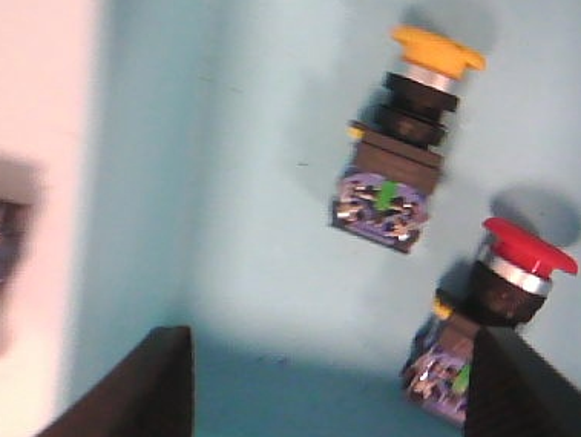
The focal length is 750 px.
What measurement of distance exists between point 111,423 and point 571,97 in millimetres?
261

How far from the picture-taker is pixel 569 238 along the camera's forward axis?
0.304 metres

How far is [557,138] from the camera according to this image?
30.0cm

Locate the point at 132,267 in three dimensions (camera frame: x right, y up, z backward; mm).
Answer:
(-54, -17, -265)

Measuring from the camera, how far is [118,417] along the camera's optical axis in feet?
0.284

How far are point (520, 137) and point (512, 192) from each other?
0.023 metres

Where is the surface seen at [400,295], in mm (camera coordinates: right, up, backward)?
(46, -32, -312)

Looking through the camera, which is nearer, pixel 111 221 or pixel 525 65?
pixel 111 221

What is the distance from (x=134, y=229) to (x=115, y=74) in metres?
0.059

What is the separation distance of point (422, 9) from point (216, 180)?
109 mm

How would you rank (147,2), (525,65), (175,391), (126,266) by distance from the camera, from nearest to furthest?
(175,391) → (147,2) → (126,266) → (525,65)

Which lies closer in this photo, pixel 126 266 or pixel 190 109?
pixel 126 266

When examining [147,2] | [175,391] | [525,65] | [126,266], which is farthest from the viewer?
[525,65]

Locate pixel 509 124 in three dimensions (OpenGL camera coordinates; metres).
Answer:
(0.089, 0.038, -0.301)

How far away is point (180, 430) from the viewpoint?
108 mm

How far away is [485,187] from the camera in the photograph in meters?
0.305

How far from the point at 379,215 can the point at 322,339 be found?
6.8 cm

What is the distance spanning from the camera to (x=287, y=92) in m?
0.308

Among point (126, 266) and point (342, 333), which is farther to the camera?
point (342, 333)

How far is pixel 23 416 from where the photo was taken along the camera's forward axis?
334 mm

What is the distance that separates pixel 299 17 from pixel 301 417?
0.165 metres

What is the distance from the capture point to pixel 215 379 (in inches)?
12.60

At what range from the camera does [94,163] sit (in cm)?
21.8
